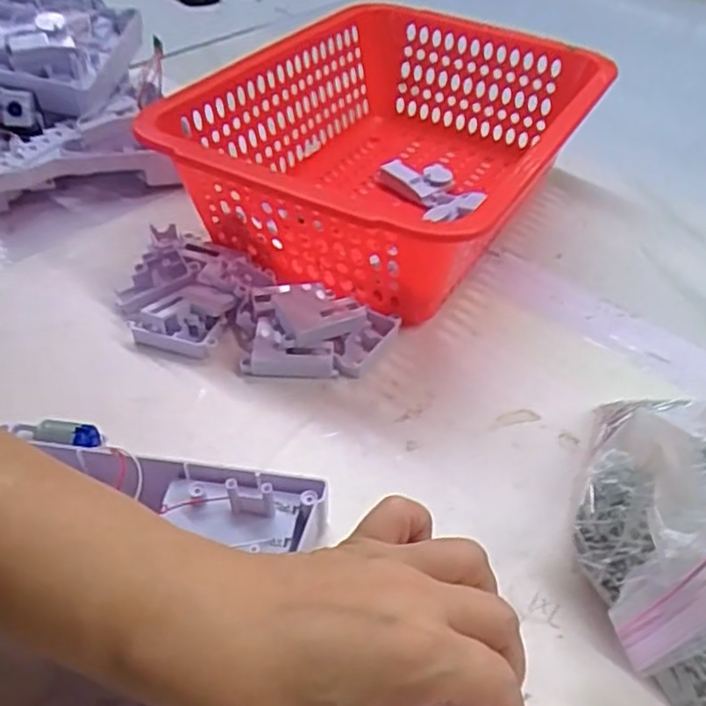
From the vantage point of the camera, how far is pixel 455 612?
22.8cm

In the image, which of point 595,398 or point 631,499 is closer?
point 631,499

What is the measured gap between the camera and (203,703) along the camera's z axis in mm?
201

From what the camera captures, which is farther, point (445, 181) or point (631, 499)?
point (445, 181)

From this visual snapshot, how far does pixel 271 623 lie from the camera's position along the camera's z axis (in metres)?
0.211

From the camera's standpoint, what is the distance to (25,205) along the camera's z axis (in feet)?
1.699

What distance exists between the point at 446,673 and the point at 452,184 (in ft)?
1.309

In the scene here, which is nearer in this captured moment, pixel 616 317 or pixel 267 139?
pixel 616 317

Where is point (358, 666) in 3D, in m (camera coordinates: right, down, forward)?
(0.002, 0.092, 0.203)

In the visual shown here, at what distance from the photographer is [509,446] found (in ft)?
1.190

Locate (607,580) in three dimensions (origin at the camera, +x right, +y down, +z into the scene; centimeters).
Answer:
(10.7, 9.5, 28.3)

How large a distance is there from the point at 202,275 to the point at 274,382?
0.089 m

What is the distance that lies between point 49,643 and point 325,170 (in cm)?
42.6

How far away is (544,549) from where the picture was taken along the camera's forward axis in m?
0.316

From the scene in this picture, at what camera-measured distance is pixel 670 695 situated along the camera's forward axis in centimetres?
26.3

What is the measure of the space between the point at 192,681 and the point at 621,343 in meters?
0.323

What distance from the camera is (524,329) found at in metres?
0.432

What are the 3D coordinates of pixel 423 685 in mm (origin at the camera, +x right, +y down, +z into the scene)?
(21, 100, 206)

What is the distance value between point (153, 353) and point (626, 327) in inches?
11.41

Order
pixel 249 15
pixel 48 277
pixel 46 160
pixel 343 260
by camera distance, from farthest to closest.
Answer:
pixel 249 15, pixel 46 160, pixel 48 277, pixel 343 260

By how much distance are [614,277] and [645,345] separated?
6.9 centimetres

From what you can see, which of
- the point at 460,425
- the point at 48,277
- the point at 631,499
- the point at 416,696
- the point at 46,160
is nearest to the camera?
the point at 416,696

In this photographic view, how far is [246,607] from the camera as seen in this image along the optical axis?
0.216m
